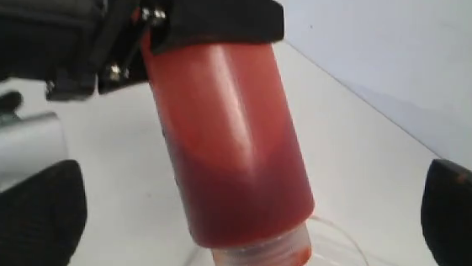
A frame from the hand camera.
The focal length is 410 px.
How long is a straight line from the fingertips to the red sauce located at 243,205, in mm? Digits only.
35
